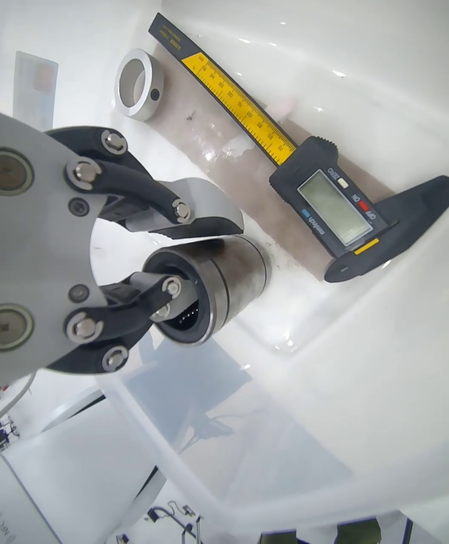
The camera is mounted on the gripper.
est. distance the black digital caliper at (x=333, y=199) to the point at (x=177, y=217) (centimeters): 7.7
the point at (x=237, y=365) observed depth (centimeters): 17.7
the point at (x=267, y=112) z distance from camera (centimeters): 12.3
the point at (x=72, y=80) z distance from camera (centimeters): 22.8
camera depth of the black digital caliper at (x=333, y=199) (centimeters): 9.9
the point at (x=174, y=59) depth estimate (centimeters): 14.7
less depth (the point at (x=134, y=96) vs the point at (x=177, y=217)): point at (x=177, y=217)
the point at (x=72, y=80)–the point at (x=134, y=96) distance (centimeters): 13.9
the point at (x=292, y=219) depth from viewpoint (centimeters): 12.7
